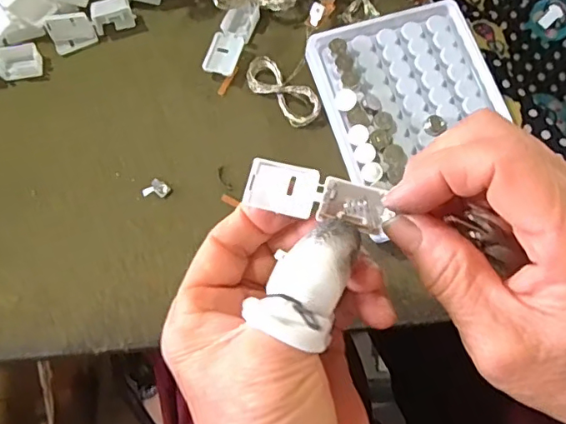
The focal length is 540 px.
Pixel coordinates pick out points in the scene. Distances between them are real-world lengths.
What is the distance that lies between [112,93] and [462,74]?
217 millimetres

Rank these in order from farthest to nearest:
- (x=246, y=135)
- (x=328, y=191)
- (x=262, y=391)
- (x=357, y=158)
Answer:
1. (x=246, y=135)
2. (x=357, y=158)
3. (x=328, y=191)
4. (x=262, y=391)

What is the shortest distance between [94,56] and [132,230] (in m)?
0.122

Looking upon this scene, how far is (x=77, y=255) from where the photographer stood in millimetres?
310

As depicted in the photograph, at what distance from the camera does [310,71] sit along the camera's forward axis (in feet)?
1.072

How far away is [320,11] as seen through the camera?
1.054 ft

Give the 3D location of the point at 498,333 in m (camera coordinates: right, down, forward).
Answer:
(0.070, 0.039, 0.179)

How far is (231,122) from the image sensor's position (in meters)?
0.330

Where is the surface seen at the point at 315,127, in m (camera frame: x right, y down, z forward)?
(0.020, -0.052, 0.325)

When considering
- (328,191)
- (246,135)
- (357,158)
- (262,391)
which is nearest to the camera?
(262,391)

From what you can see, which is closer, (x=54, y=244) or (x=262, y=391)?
(x=262, y=391)

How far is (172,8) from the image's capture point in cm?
35.2

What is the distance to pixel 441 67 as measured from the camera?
1.031 ft

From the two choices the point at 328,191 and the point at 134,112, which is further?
the point at 134,112

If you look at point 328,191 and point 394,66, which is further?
point 394,66

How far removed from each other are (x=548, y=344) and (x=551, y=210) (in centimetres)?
4.4

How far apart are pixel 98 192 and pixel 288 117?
0.123 meters

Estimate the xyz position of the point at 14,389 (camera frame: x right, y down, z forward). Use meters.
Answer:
(-0.486, 0.319, 0.986)

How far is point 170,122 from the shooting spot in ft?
1.093

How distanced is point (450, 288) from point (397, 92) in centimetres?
15.5

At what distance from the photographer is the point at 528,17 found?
337 millimetres

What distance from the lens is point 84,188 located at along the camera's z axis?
12.72 inches
